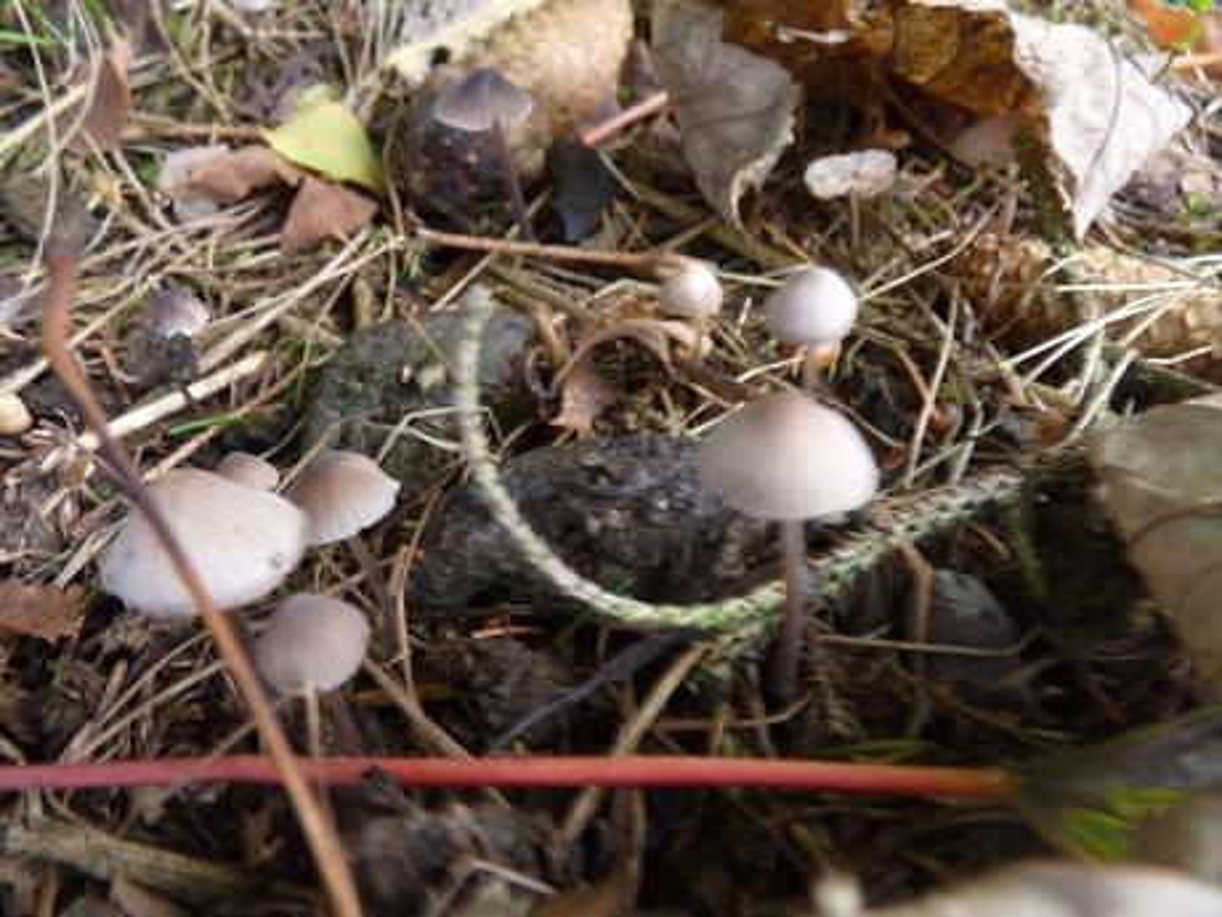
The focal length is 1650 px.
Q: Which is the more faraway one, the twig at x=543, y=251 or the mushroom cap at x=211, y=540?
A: The twig
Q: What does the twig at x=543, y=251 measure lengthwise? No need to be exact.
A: Roughly 5cm
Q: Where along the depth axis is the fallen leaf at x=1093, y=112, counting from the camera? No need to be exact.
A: Roughly 28cm
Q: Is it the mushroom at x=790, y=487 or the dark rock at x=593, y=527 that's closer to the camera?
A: The mushroom
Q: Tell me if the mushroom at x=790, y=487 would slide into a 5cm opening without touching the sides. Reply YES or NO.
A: YES
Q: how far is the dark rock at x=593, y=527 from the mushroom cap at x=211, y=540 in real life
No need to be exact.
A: Roughly 6cm
